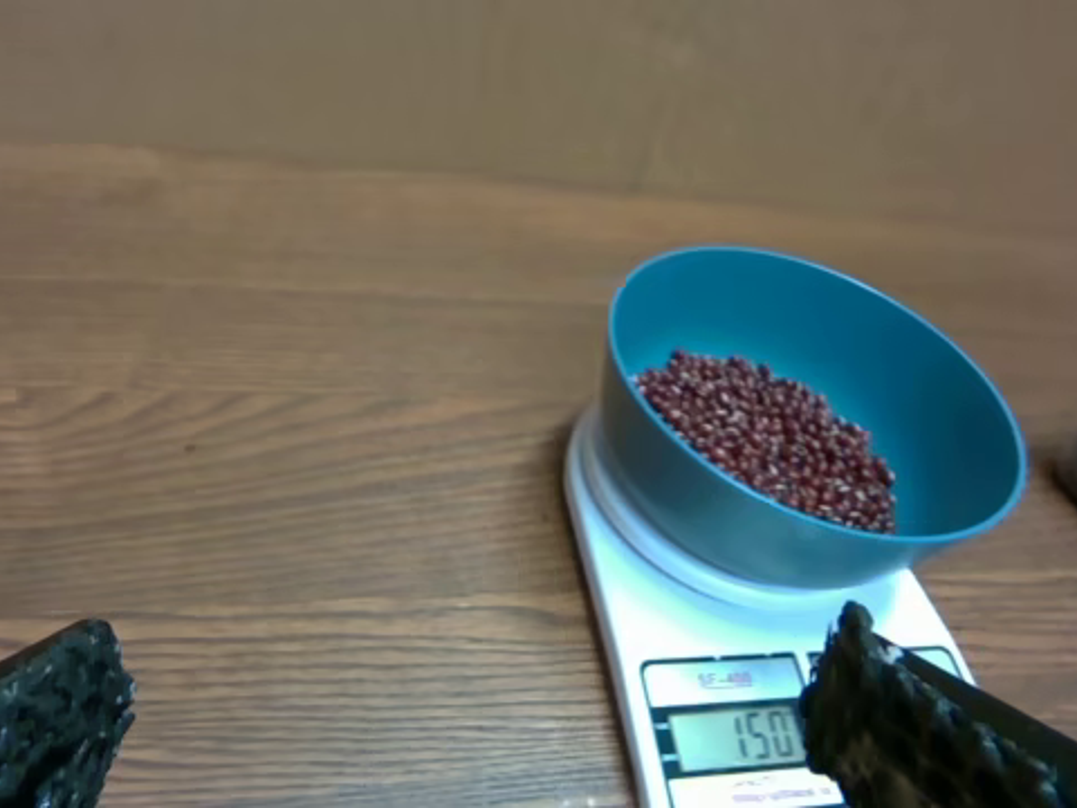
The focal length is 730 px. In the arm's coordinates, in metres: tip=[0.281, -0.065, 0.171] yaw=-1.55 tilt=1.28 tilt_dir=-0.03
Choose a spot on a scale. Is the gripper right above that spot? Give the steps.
Scale: at (714, 638)
Where the gripper would land: below the image
Offset right in the image: about 0.122 m
Offset up in the image: about 0.102 m
Image right, in the arm's axes = (cos(yaw), sin(yaw)) = (cos(-1.55), sin(-1.55)) = (0.021, -1.000)
Image up, in the arm's axes = (-sin(yaw), cos(yaw)) = (1.000, 0.021)
Move = offset right * image right + offset up * image up = 0.122 * (0.021, -1.000) + 0.102 * (1.000, 0.021) = (0.105, -0.120) m
New position = tip + move = (0.281, -0.065) + (0.105, -0.120) = (0.386, -0.185) m
Length of the move = sqrt(0.105^2 + (-0.120)^2) = 0.159 m
Lined up (within 0.02 m)? 0.159 >= 0.02, so no
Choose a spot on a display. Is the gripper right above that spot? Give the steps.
Display: at (743, 737)
Where the gripper would land: below the image
Offset right in the image: about 0.127 m
Offset up in the image: about 0.066 m
Image right, in the arm's axes = (cos(yaw), sin(yaw)) = (cos(-1.55), sin(-1.55)) = (0.021, -1.000)
Image up, in the arm's axes = (-sin(yaw), cos(yaw)) = (1.000, 0.021)
Move = offset right * image right + offset up * image up = 0.127 * (0.021, -1.000) + 0.066 * (1.000, 0.021) = (0.069, -0.126) m
New position = tip + move = (0.281, -0.065) + (0.069, -0.126) = (0.350, -0.191) m
Length of the move = sqrt(0.069^2 + (-0.126)^2) = 0.144 m
Lined up (within 0.02 m)? 0.144 >= 0.02, so no
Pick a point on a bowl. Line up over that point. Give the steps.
Bowl: at (723, 301)
Where the gripper would land: below the image
Offset right in the image: about 0.137 m
Offset up in the image: about 0.254 m
Image right, in the arm's axes = (cos(yaw), sin(yaw)) = (cos(-1.55), sin(-1.55)) = (0.021, -1.000)
Image up, in the arm's axes = (-sin(yaw), cos(yaw)) = (1.000, 0.021)
Move = offset right * image right + offset up * image up = 0.137 * (0.021, -1.000) + 0.254 * (1.000, 0.021) = (0.257, -0.132) m
New position = tip + move = (0.281, -0.065) + (0.257, -0.132) = (0.538, -0.197) m
Length of the move = sqrt(0.257^2 + (-0.132)^2) = 0.289 m
Lined up before moving (within 0.02 m)? 0.289 >= 0.02, so no
